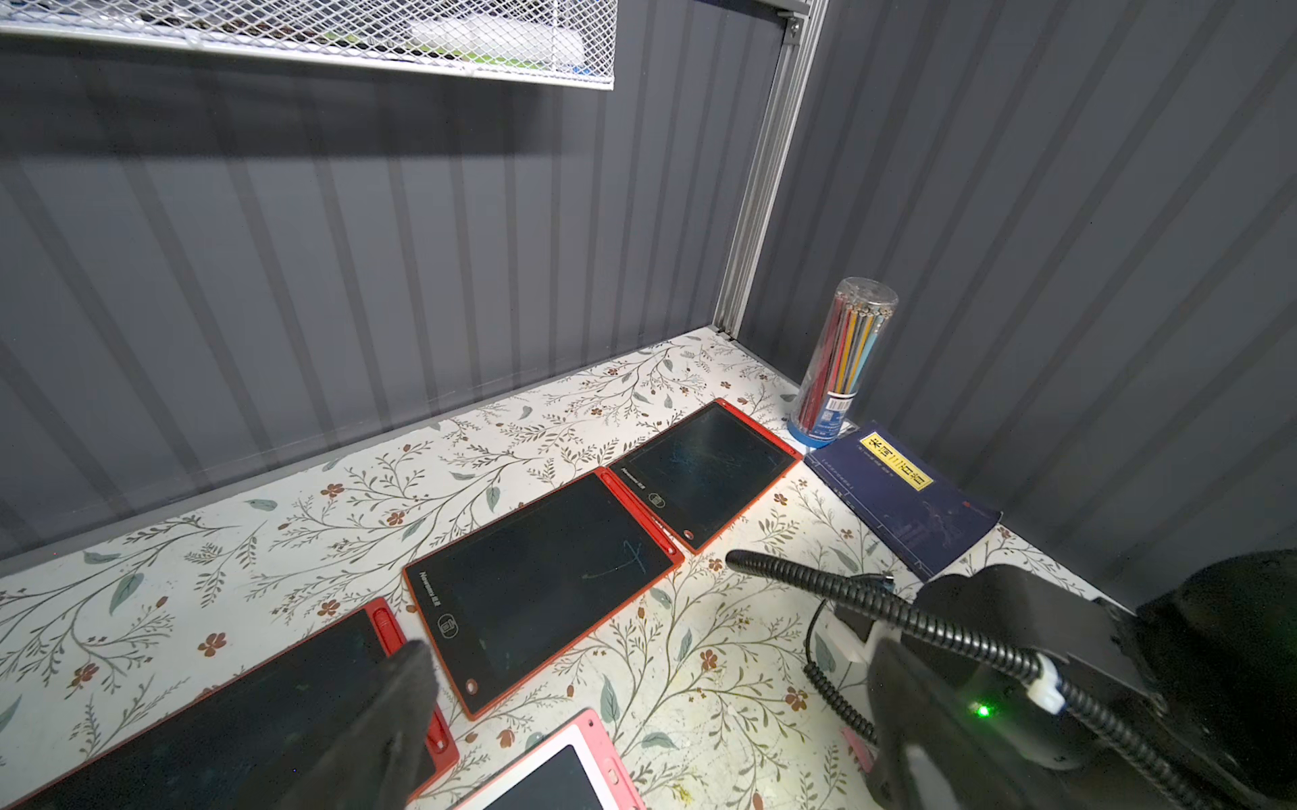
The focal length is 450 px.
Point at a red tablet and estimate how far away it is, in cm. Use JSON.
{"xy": [529, 580], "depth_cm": 40.8}
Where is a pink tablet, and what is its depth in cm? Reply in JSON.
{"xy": [569, 774], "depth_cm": 31.2}
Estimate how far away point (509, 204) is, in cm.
50.3
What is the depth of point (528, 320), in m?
0.601
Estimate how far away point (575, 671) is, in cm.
36.4
